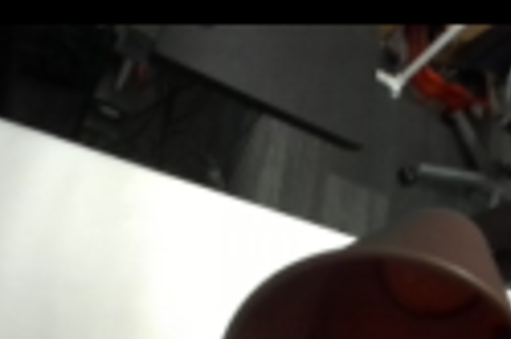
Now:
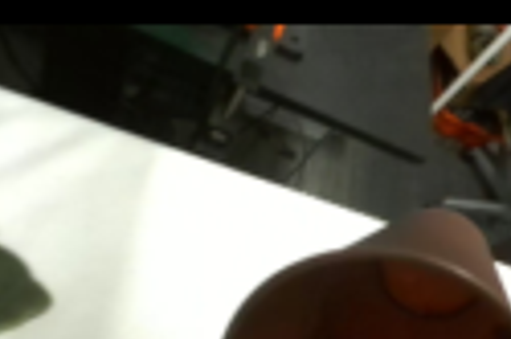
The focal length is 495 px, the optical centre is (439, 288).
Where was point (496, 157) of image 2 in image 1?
[479, 121]
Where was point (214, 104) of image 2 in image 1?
[101, 72]
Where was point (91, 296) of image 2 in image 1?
out of view
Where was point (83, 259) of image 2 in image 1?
out of view
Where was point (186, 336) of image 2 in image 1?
out of view
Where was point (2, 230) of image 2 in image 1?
out of view
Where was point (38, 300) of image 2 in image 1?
out of view
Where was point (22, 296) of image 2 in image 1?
out of view
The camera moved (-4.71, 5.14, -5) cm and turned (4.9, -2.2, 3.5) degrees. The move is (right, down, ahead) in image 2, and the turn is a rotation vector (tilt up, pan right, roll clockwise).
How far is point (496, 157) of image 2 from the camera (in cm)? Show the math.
Same point in image 1: (479, 121)
Lens distortion: small
With the camera's turn undone = (479, 121) rotated by (-4.9, 2.2, -3.5) degrees = (488, 164)
Disparity in x = 488 - 496 = -8 px, too small to triangulate
Depth: about 243.4 cm
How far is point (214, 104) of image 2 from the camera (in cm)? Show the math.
Same point in image 1: (101, 72)
Lens distortion: small
With the camera's turn undone = (101, 72) rotated by (-4.9, 2.2, -3.5) degrees = (127, 144)
Disparity in x = 127 - 214 = -87 px
Pixels from centre = 127 - 439 = -312 px
Depth = (focal length * move right - pixels from centre * move ahead) / disparity = (495 * (-4.71) - (-312) * (-5)) / (-87) = (-2331.45 - 1560) / (-87) = -3891.45 / (-87) = 44.7 cm
